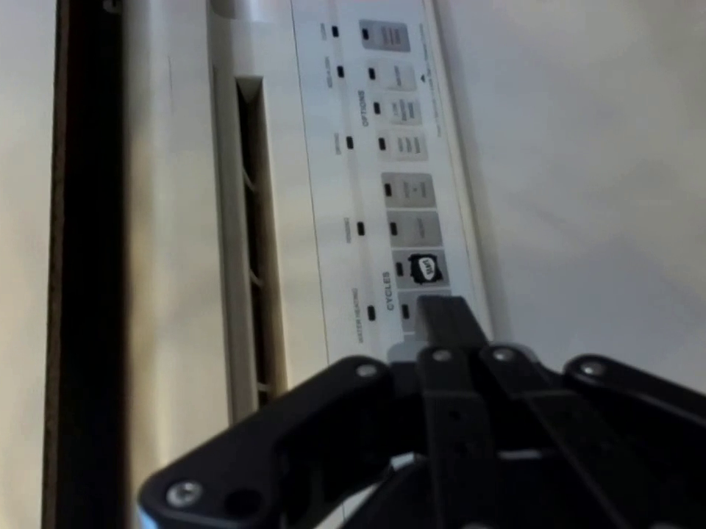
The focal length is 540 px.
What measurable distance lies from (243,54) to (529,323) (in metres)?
0.182

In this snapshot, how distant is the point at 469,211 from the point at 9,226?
0.181 m

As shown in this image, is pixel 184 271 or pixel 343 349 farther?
pixel 343 349

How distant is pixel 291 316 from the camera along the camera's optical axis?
8.35 inches

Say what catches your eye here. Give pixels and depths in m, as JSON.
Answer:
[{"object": "control strip", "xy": [331, 206], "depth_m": 0.228}]

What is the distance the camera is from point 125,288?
0.627 ft

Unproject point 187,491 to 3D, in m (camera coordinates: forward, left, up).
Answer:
(0.085, 0.026, -0.036)

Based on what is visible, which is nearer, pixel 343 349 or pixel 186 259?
pixel 186 259

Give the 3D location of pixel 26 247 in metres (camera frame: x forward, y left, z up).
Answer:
(0.155, 0.094, 0.005)

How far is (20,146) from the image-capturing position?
0.162 metres

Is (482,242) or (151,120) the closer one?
(151,120)

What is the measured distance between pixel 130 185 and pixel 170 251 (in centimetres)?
3.2

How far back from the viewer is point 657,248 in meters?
0.327

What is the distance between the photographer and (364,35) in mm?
260

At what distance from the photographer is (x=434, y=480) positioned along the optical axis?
80 millimetres

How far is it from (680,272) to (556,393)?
276 millimetres

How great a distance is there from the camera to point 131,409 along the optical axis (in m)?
0.181

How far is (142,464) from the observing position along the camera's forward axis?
0.572 ft
